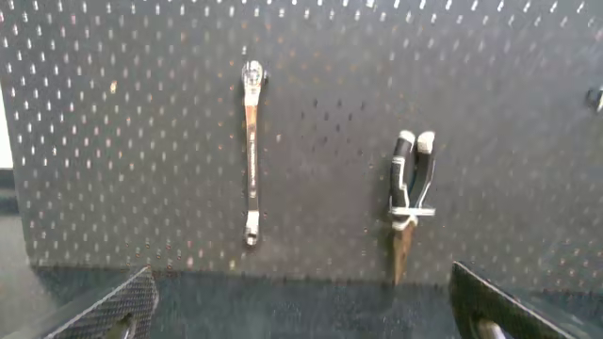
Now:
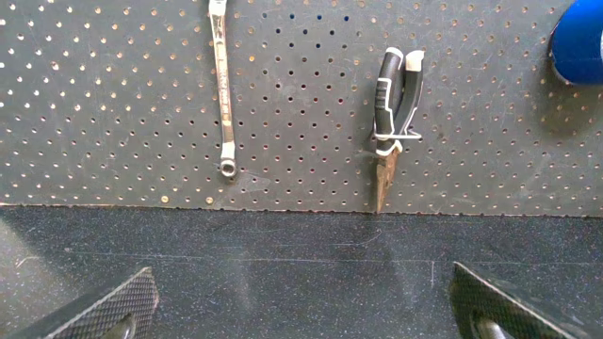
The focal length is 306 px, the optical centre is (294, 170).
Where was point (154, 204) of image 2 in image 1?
[180, 267]
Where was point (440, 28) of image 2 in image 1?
[448, 115]
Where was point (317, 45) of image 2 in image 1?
[337, 128]
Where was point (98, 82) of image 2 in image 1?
[142, 157]
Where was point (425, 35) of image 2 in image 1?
[435, 120]
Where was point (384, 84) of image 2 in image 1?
[399, 161]
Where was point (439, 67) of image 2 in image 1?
[449, 148]
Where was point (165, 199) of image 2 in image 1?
[190, 262]
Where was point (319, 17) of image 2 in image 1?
[339, 104]
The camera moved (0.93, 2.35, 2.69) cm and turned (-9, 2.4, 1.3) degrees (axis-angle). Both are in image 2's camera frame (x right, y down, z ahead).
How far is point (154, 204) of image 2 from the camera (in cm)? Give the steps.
Same point in image 1: (180, 267)
Lens distortion: small
With the camera's turn undone = (180, 267) rotated by (9, -2.4, -1.3) degrees = (171, 220)
Parallax in x = 171 - 154 = 17 px
Pixels from centre = 171 - 294 = -123 px
Depth = (focal length × move right - pixels from centre × move ahead) / parallax = (306 × 0.93 - (-123) × 2.69) / 17 = (284.58 - (-330.87)) / 17 = 615.45 / 17 = 36.2 cm
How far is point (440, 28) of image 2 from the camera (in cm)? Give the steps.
Same point in image 1: (448, 115)
Lens distortion: small
With the camera's turn undone = (448, 115) rotated by (9, -2.4, -1.3) degrees = (436, 62)
Parallax in y = 62 - 28 = 34 px
Pixels from centre = 62 - 170 = -108 px
Depth = (focal length × move down - pixels from centre × move ahead) / parallax = (306 × 2.35 - (-108) × 2.69) / 34 = (719.1 - (-290.52)) / 34 = 1009.62 / 34 = 29.7 cm
